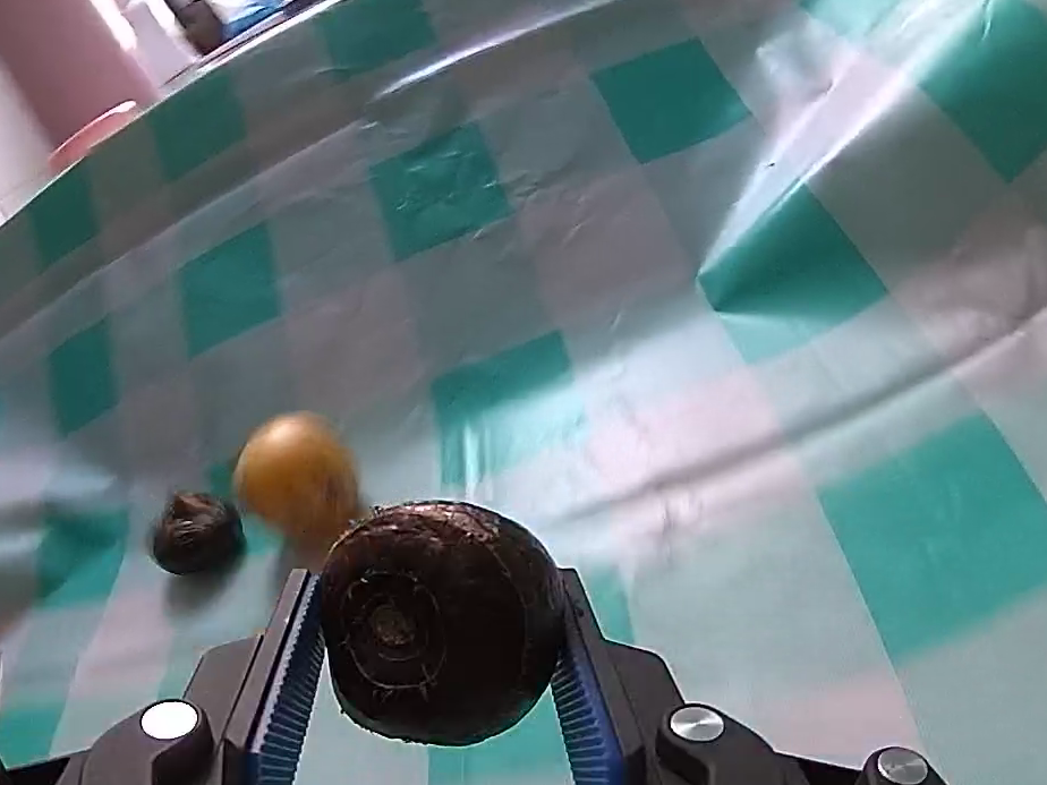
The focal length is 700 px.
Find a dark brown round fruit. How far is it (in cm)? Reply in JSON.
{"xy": [441, 625], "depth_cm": 10.4}
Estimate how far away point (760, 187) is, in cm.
23.2
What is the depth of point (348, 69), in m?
0.320
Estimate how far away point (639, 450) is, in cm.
20.6
